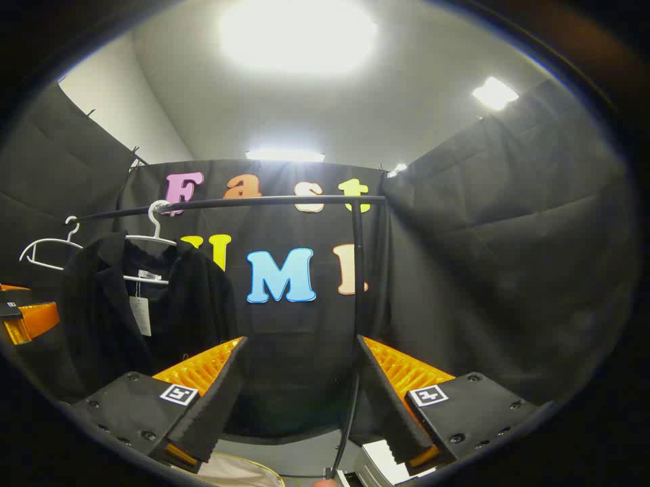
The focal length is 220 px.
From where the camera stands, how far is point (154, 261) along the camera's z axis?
14.59 inches

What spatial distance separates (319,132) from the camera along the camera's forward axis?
2.649 meters

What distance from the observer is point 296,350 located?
2.908ft

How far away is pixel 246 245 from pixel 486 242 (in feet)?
3.471

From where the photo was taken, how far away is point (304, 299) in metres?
0.996

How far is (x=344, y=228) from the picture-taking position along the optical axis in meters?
1.164

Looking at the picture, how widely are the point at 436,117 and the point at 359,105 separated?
1.088 m

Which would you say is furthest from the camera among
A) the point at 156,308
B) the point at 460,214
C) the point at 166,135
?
the point at 166,135

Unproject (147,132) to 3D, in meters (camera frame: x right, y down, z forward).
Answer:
(-2.049, -1.536, 1.572)

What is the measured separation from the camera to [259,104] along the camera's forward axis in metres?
2.013

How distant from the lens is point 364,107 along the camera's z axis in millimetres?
2166

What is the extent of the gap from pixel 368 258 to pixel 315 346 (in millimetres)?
563

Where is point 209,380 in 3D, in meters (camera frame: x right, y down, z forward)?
(-0.057, 0.080, 0.078)

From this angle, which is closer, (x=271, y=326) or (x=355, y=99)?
(x=271, y=326)

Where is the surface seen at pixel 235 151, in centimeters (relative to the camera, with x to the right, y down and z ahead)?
(-131.8, -161.4, 282.7)

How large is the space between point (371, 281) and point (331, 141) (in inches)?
102.79

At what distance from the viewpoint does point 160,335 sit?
12.29 inches

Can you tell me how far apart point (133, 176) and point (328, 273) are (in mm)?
1540

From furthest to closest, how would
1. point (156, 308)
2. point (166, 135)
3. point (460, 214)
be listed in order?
1. point (166, 135)
2. point (460, 214)
3. point (156, 308)

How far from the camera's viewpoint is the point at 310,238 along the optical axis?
1.123 meters

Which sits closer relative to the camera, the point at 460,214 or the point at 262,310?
the point at 460,214

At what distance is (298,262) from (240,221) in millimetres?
416
